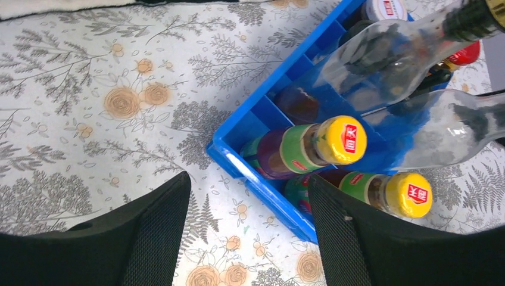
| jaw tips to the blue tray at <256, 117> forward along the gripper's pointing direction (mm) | 168 |
